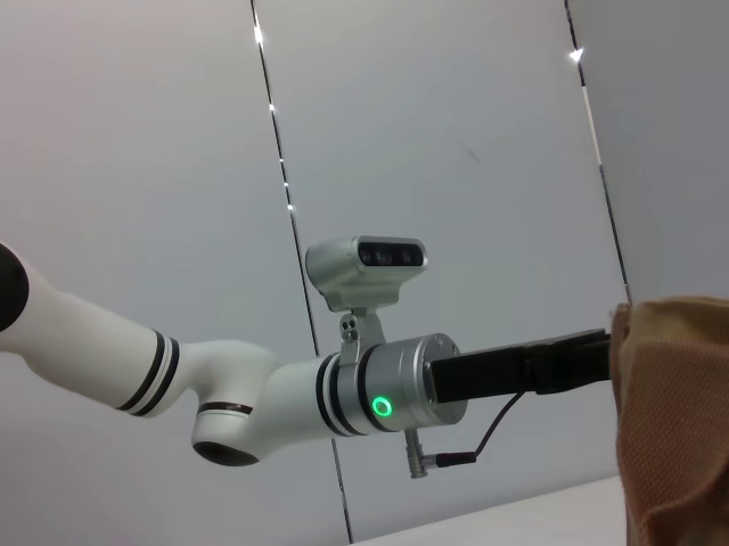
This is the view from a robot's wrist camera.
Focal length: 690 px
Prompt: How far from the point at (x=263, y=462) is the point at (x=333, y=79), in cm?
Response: 46.5 centimetres

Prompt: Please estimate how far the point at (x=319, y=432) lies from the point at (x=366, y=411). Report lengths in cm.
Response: 5.2 centimetres

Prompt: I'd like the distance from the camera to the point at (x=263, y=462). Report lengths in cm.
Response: 78.2 centimetres

